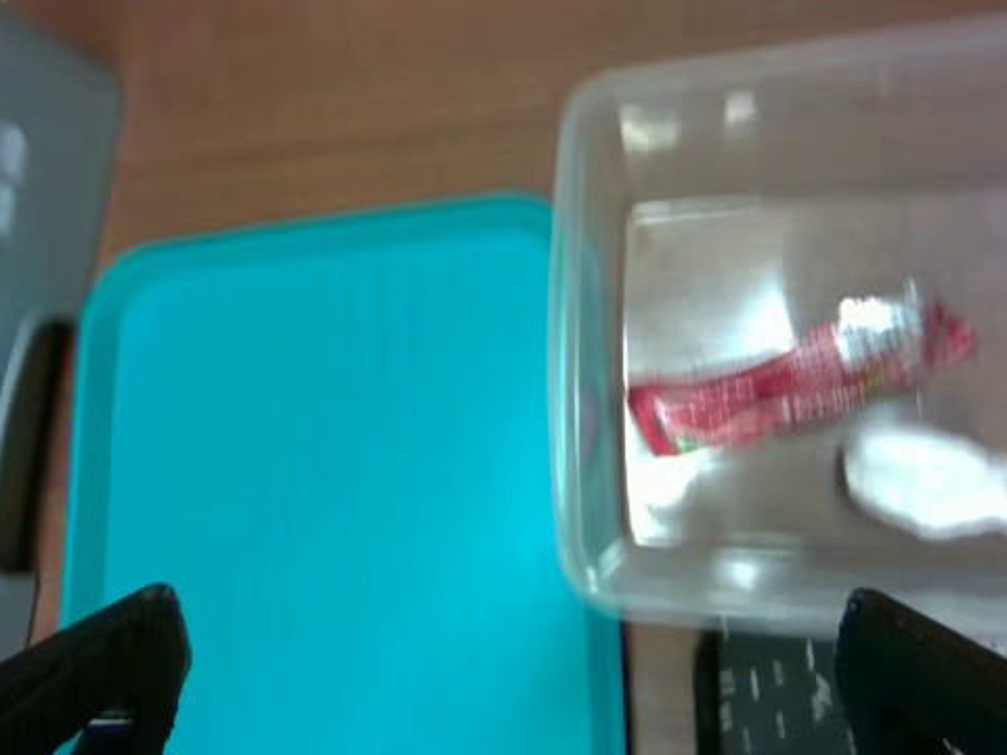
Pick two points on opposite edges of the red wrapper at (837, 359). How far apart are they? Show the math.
Actual size ≈ 12.8 cm
Edge pixels: (645, 437), (951, 314)
Apparent size = sqrt((951 - 645)^2 + (437 - 314)^2) = 330 px
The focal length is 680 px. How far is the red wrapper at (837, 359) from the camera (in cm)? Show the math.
Depth = focal length * actual size / apparent size = 680 * 12.8 / 330 = 26.4 cm
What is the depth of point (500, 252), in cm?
34.9
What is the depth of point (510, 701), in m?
0.314
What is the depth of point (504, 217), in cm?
34.3
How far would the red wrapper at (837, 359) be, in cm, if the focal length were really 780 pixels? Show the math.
Depth = focal length * actual size / apparent size = 780 * 12.8 / 330 = 30.3 cm
